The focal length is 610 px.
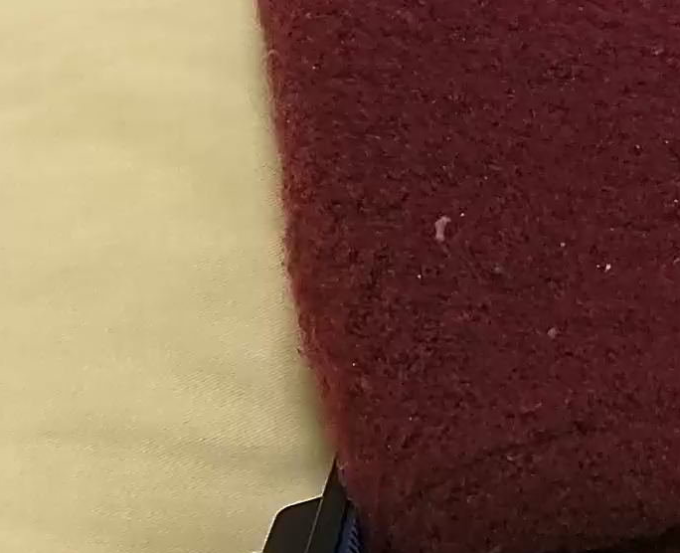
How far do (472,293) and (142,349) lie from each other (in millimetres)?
72

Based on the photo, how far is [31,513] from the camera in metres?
0.12

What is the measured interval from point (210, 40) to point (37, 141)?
0.175ft

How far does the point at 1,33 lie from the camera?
0.555 ft

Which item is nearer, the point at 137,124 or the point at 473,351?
the point at 473,351

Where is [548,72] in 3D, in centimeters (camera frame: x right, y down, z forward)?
(3.6, -3.7, 10.2)

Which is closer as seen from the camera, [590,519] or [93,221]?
[590,519]

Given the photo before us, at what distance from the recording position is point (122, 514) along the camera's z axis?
4.46 inches

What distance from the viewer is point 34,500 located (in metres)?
0.12

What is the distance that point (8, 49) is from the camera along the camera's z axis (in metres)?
0.17

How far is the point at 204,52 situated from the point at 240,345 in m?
0.08

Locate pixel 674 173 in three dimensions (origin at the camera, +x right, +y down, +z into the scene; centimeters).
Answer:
(5.8, -1.9, 9.5)

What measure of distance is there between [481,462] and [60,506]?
90mm

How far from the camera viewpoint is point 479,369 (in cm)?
8.5

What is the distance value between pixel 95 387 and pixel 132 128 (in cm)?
6.3

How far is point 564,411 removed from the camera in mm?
81

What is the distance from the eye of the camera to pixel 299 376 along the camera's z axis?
11.9 cm

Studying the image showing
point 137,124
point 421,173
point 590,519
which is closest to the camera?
point 590,519

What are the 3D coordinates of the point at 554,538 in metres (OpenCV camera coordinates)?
(0.029, 0.036, 0.076)

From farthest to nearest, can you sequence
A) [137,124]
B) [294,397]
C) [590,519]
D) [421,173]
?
[137,124]
[294,397]
[421,173]
[590,519]

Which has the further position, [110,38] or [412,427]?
[110,38]

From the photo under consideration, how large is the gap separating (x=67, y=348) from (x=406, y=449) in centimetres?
8.3

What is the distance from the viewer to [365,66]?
0.10 m
